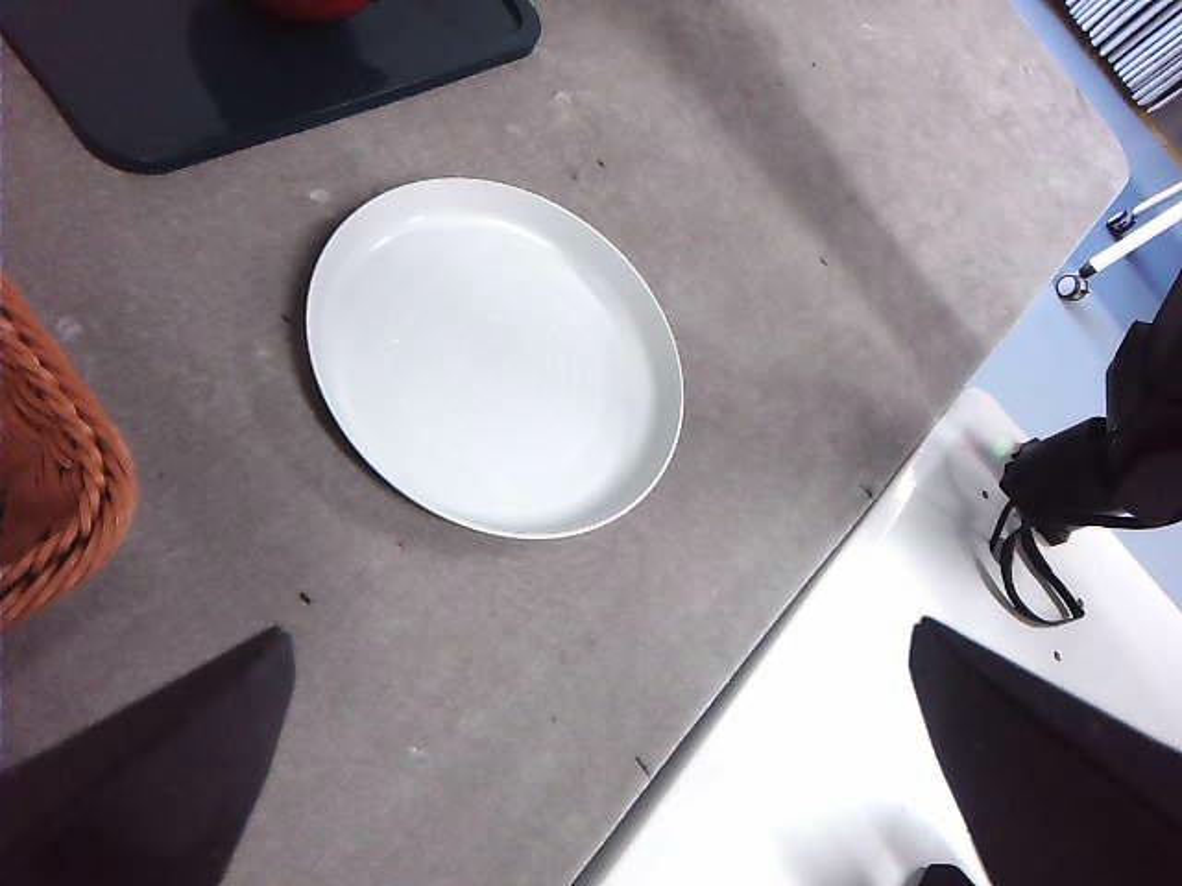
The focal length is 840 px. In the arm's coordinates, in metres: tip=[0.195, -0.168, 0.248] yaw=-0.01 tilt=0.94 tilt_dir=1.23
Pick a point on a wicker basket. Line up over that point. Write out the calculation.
Wicker basket: pixel (67, 478)
Spot straight below the gripper: (353, 809)
Offset right in the picture ≈ -0.107 m
Offset up in the picture ≈ 0.081 m
Picture right, in the arm's axes = (cos(yaw), sin(yaw)) = (cos(-0.01), sin(-0.01)) = (1.000, -0.010)
Picture up, in the arm's axes = (-sin(yaw), cos(yaw)) = (0.010, 1.000)
Move = offset right · picture right + offset up · picture up = -0.107 · (1.000, -0.010) + 0.081 · (0.010, 1.000) = (-0.106, 0.082) m
New position = tip + move = (0.195, -0.168) + (-0.106, 0.082) = (0.089, -0.086) m
Distance to move = √((-0.106)² + 0.082²) = 0.134 m
Lined up before moving (within 0.02 m)? 0.134 ≥ 0.02, so no
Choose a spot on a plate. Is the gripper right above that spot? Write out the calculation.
Plate: pixel (494, 351)
Spot straight below the gripper: (353, 809)
Offset right in the picture ≈ 0.034 m
Offset up in the picture ≈ 0.203 m
Picture right, in the arm's axes = (cos(yaw), sin(yaw)) = (cos(-0.01), sin(-0.01)) = (1.000, -0.010)
Picture up, in the arm's axes = (-sin(yaw), cos(yaw)) = (0.010, 1.000)
Move = offset right · picture right + offset up · picture up = 0.034 · (1.000, -0.010) + 0.203 · (0.010, 1.000) = (0.036, 0.203) m
New position = tip + move = (0.195, -0.168) + (0.036, 0.203) = (0.231, 0.035) m
Distance to move = √(0.036² + 0.203²) = 0.206 m
Lined up (within 0.02 m)? 0.206 ≥ 0.02, so no
